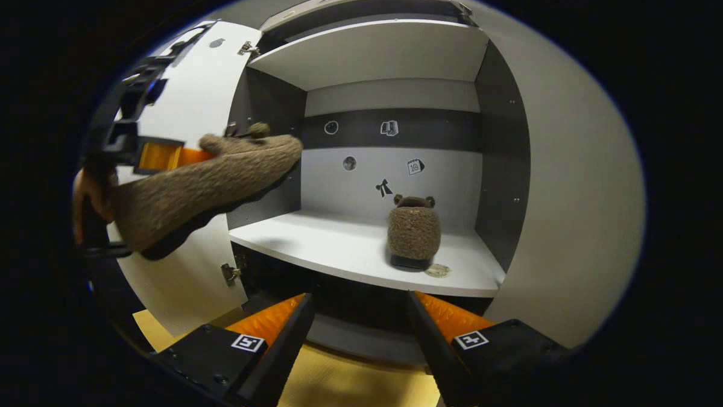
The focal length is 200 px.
The range from the camera to pixel (518, 268) is 13 centimetres.
Seen from the camera, pixel (410, 228) lies at a depth of 21 centimetres.
The distance between the lens and pixel (234, 230) is 34 centimetres.
Between pixel (517, 154) and pixel (359, 74), the distance is 44 centimetres.
